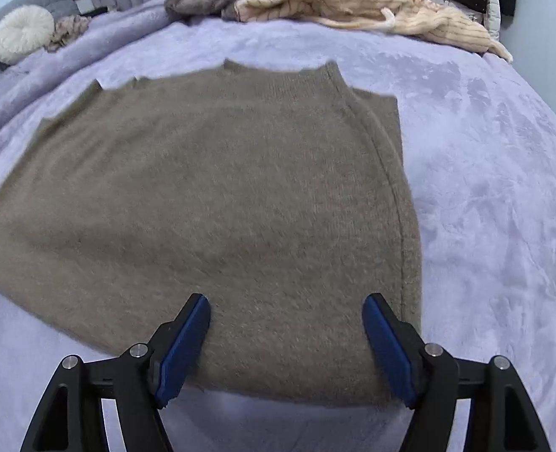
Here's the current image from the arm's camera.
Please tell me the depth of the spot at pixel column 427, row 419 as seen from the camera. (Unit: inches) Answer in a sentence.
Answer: Seen from the camera, the spot at pixel column 427, row 419 lies at a depth of 1.7 inches.
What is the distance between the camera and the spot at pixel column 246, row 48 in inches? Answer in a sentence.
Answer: From the lens, the spot at pixel column 246, row 48 is about 11.0 inches away.
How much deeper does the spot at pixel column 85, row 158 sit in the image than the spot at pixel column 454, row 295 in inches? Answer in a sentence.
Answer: Behind the spot at pixel column 454, row 295, at a greater camera distance, sits the spot at pixel column 85, row 158, by 2.8 inches.
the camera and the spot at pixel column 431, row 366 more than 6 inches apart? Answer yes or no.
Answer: No
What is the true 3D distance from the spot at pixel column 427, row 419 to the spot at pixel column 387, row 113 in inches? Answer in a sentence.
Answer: The spot at pixel column 427, row 419 and the spot at pixel column 387, row 113 are 8.4 inches apart.
